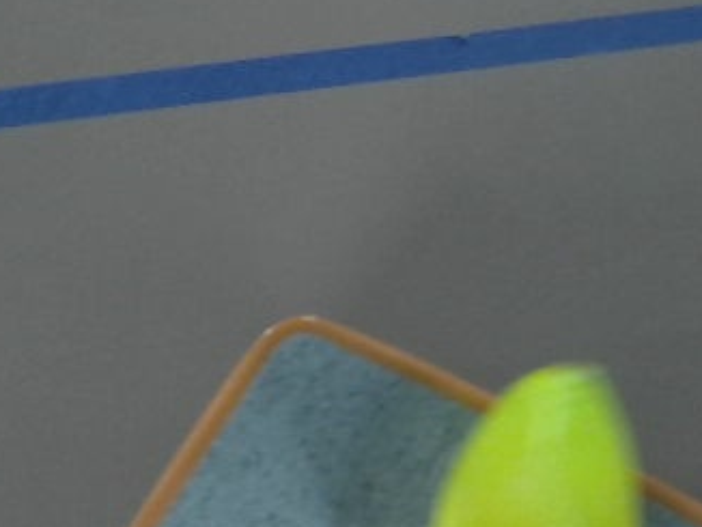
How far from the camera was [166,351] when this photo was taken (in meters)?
0.252

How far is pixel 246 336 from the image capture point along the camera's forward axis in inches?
10.00

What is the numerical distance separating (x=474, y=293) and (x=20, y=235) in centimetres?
11.6

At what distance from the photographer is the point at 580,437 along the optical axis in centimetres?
19.7

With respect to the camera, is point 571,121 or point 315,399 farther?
point 571,121

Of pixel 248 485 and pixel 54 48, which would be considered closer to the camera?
pixel 248 485

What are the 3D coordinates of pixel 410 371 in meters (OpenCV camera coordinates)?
(0.015, 0.027, 0.250)

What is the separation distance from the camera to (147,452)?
24.8 centimetres

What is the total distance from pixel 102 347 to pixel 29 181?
1.81 inches

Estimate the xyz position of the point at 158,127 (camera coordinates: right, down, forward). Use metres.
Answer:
(-0.050, -0.035, 0.258)

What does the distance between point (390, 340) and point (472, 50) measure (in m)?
0.082

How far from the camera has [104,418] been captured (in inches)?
9.79

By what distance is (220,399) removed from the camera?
0.806ft

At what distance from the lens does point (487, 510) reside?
0.191m

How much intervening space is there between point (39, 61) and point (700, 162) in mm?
178

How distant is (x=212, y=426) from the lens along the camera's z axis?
0.801 feet

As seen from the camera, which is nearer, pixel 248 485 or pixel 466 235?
pixel 248 485

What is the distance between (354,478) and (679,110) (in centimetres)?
13.3

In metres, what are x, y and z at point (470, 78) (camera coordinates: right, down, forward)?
(0.032, -0.050, 0.267)

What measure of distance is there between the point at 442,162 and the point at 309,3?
0.183ft

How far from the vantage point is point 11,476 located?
245mm
